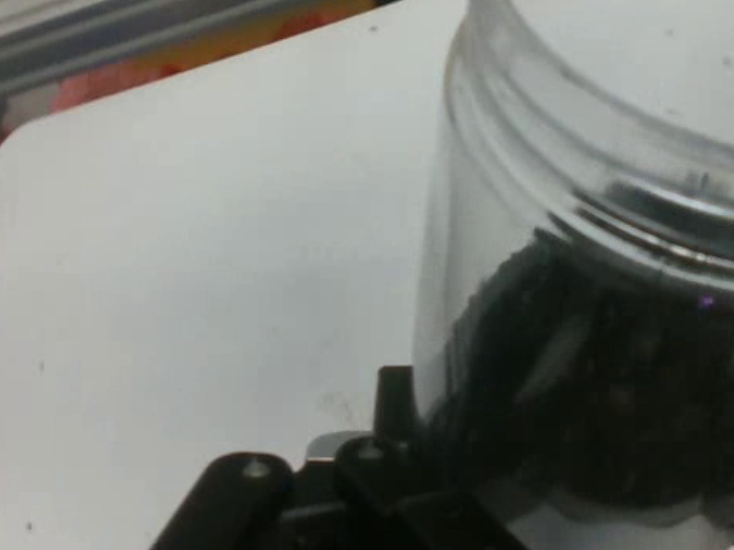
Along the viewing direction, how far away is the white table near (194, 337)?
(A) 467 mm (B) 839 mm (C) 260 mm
A

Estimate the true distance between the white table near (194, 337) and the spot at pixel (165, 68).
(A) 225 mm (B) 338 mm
B

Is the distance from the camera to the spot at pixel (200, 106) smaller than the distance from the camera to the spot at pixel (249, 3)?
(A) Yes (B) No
A

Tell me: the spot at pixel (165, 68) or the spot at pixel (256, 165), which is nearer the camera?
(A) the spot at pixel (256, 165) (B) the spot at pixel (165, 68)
A

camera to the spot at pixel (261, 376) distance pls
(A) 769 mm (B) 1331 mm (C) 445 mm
C

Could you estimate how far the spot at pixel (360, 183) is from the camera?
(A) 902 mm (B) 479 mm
B

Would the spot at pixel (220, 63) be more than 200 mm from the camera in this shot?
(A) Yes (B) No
A

